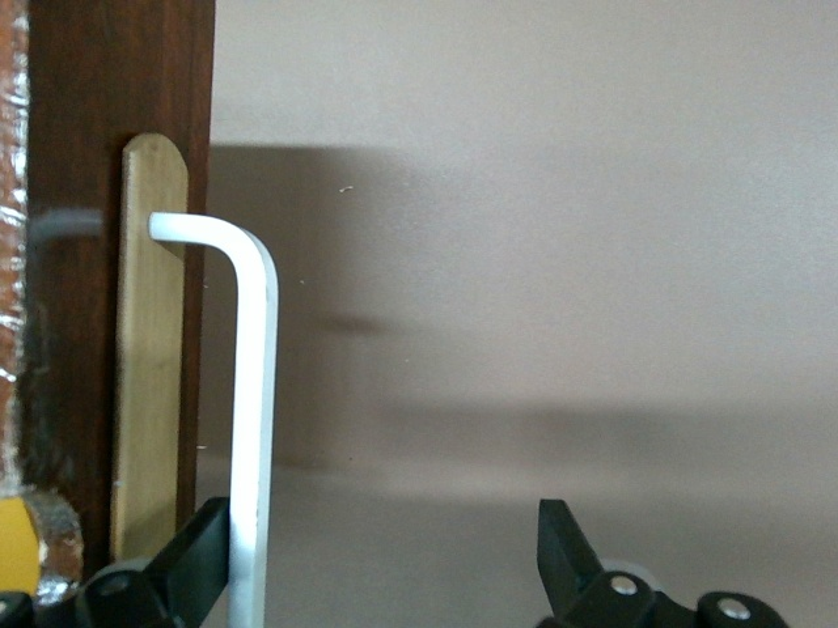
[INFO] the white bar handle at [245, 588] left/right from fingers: left 3.7 cm
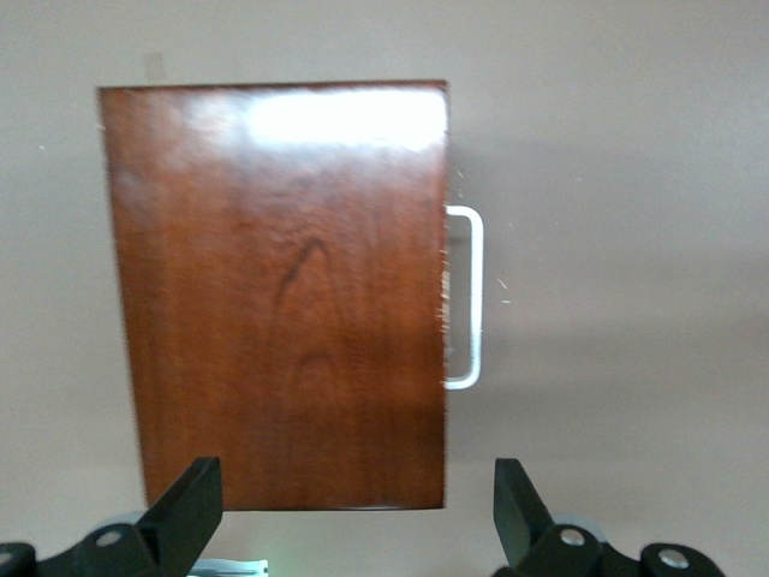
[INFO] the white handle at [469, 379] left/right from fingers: right 8.4 cm
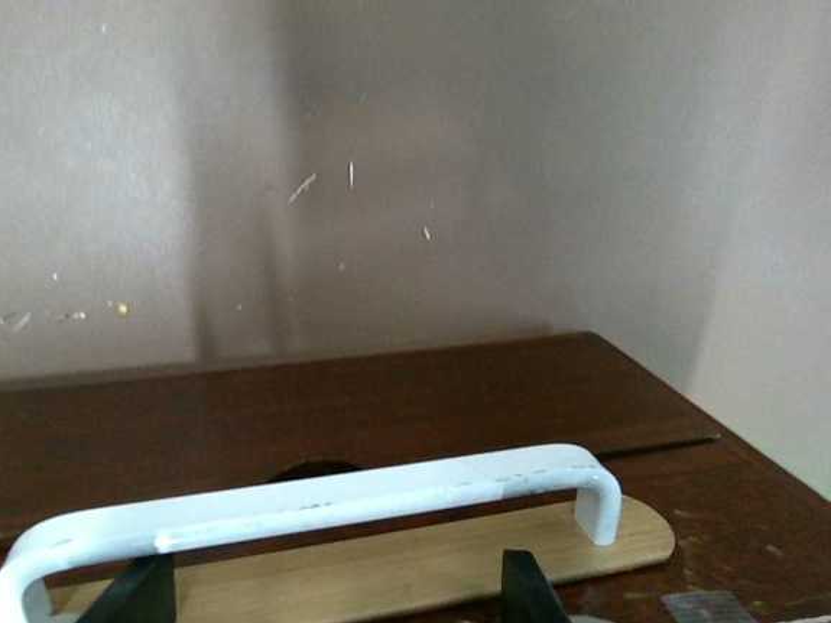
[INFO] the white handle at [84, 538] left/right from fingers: left 5.9 cm
